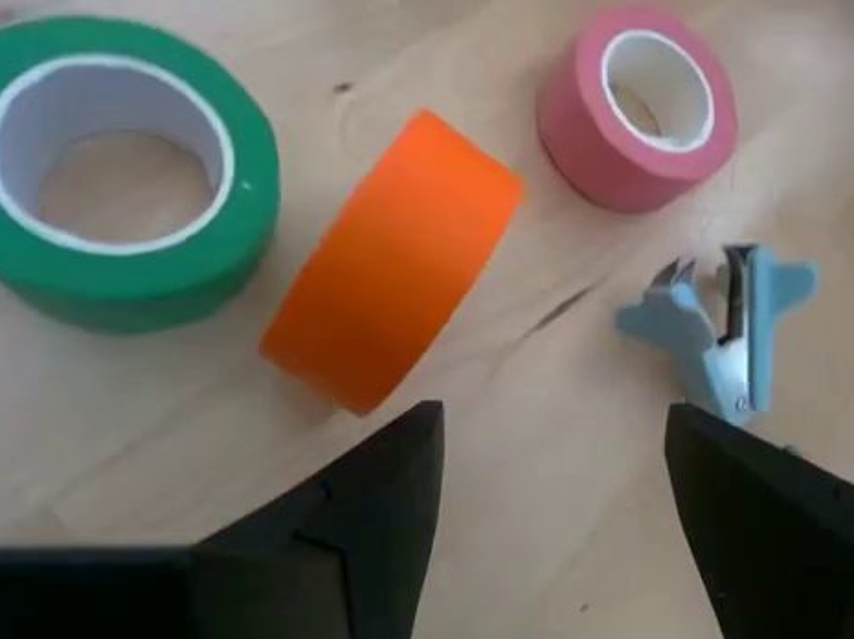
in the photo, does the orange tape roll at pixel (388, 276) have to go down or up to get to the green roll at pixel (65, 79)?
Up.
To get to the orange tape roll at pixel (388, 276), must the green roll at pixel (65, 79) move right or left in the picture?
Right.
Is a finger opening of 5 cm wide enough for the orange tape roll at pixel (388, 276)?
Yes.
